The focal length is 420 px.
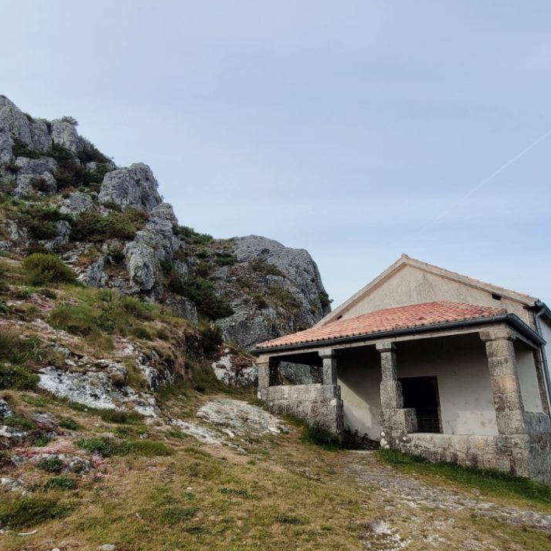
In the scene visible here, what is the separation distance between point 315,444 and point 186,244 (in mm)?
34415

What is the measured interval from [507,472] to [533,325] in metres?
5.51

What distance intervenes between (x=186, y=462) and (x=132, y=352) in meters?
6.08

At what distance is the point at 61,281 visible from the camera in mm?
17978

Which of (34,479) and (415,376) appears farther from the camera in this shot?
(415,376)

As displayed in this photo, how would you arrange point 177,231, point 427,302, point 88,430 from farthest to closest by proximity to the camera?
point 177,231, point 427,302, point 88,430

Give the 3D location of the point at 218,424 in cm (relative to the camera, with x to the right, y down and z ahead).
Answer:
(-166, 445, 1270)

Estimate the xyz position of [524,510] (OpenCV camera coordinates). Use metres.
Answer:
(5.15, 4.87, 8.48)

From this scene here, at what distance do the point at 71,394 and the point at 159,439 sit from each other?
2.49m

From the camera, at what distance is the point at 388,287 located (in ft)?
61.1

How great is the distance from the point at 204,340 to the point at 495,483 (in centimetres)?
1297

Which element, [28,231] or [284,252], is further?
[284,252]

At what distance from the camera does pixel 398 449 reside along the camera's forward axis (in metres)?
12.8

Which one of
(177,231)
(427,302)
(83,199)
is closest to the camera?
(427,302)

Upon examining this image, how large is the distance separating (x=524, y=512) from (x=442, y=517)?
2.34 meters

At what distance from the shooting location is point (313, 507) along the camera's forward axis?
7.15 metres

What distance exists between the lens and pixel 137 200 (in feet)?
150

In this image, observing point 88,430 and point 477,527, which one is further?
point 88,430

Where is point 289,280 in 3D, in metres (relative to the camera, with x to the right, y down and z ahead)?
(1.35, 0.55, 38.92)

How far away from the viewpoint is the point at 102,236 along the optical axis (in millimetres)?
30108

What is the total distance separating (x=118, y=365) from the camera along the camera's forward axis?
12.2m

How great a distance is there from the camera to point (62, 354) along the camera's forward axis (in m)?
11.5

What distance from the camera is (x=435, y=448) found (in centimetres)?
1203
